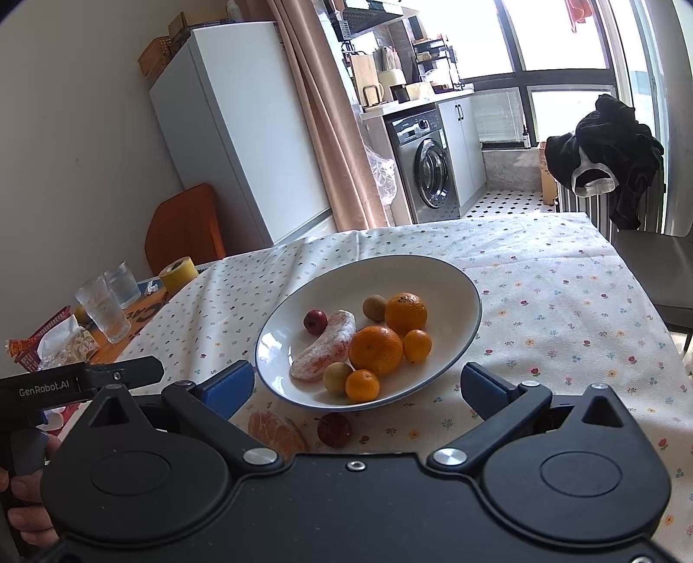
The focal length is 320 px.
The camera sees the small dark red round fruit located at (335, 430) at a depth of 22 centimeters.
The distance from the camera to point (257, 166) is 104 centimeters.
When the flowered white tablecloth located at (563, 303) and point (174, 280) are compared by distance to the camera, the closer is the flowered white tablecloth located at (563, 303).
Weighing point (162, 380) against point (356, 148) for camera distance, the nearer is point (162, 380).
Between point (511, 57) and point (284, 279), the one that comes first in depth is point (284, 279).
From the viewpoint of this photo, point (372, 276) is 37 centimeters away.
